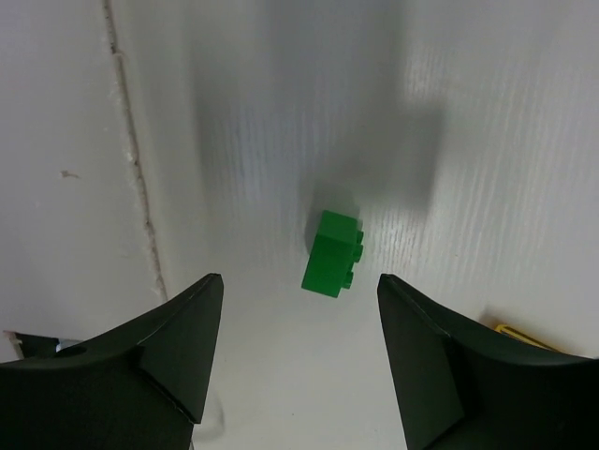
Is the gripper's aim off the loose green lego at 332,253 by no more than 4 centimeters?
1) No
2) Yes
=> 2
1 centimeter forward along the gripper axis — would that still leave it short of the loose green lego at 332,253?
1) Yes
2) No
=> 1
